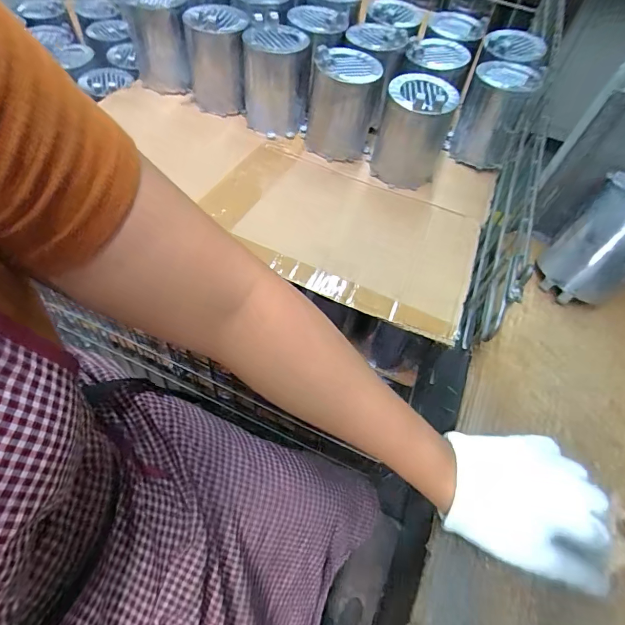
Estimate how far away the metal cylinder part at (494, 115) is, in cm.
56.4
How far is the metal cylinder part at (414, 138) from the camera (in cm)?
53.2
